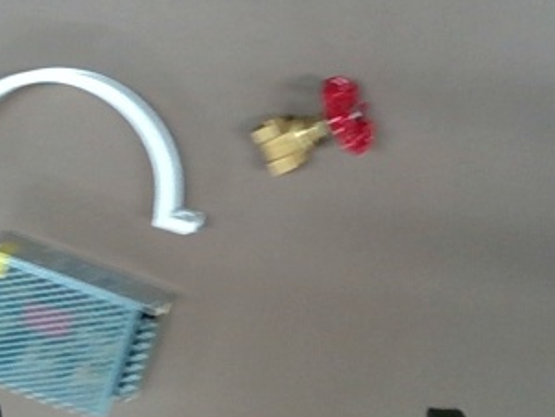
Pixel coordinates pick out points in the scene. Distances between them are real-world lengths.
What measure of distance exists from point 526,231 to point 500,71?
11.5 cm

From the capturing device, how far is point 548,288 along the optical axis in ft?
1.702

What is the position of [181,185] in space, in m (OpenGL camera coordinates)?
(-0.068, 0.017, -0.504)

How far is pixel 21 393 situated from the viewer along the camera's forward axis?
560 millimetres

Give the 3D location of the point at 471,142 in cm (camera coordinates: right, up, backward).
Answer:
(13.1, 4.5, -48.8)

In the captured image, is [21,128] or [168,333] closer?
[21,128]

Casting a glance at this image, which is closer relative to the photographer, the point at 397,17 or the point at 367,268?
the point at 397,17

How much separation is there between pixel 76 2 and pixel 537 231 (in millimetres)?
354

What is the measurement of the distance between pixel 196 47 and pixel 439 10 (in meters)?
0.162

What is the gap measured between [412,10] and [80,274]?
11.37 inches

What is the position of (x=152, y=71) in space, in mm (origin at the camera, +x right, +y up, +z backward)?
(-86, 94, -481)

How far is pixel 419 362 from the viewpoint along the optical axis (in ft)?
1.771

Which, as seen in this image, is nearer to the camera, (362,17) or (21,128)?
(362,17)

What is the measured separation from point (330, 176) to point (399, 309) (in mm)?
112

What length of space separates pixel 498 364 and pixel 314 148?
8.42 inches

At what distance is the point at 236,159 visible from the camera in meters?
0.498

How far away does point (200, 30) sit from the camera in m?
0.472

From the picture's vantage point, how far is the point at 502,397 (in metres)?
0.546

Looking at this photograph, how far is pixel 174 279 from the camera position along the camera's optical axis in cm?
52.7

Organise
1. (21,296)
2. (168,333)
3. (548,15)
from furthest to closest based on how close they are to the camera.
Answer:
1. (168,333)
2. (21,296)
3. (548,15)

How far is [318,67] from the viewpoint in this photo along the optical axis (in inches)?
18.74

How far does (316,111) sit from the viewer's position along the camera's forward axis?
48.5cm

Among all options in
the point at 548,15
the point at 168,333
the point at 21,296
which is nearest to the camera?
the point at 548,15
